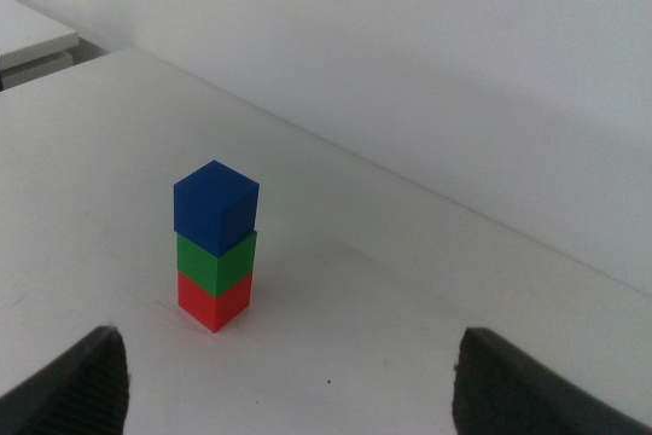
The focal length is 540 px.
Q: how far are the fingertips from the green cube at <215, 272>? 353 mm away.
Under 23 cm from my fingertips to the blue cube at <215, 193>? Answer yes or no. No
